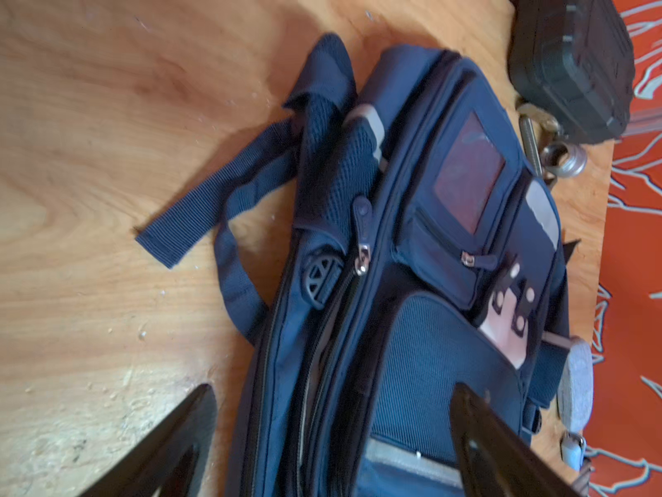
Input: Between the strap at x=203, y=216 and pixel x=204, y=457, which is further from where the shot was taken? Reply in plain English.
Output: Between pixel x=204, y=457 and the strap at x=203, y=216, the greater distance from the camera belongs to the strap at x=203, y=216.
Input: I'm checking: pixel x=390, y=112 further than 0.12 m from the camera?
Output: Yes.
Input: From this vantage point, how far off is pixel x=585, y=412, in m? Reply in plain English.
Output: Looking through the camera, pixel x=585, y=412 is about 0.507 m away.
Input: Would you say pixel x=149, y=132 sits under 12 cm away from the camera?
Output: No.
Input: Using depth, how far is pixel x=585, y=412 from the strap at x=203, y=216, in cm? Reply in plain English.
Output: From pixel x=585, y=412 to the strap at x=203, y=216 it is 69.4 cm.
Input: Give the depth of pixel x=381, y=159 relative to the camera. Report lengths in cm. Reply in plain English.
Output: The distance from the camera to pixel x=381, y=159 is 19.0 cm.
